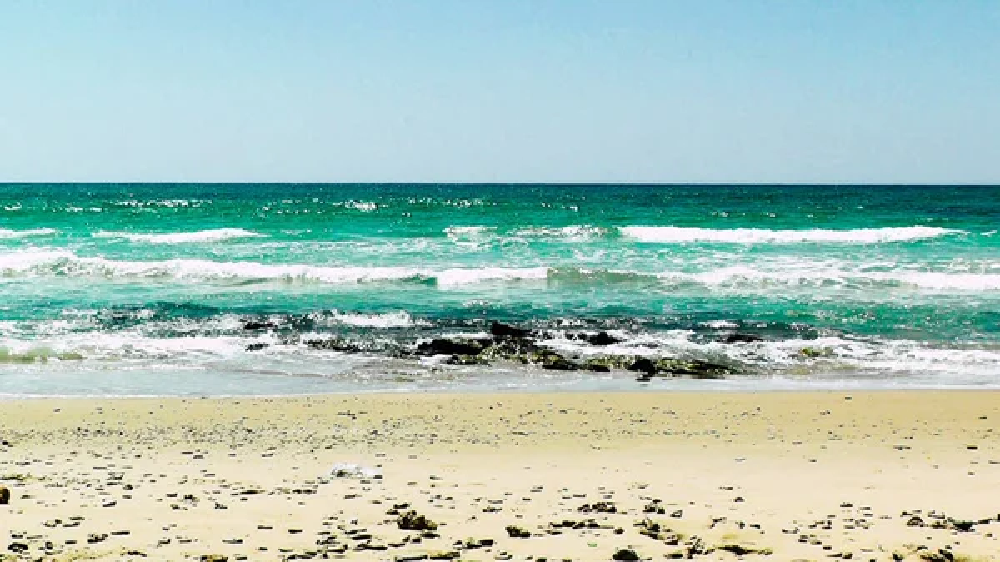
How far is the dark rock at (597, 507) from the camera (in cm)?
539.5
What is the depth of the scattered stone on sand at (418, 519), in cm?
496.5
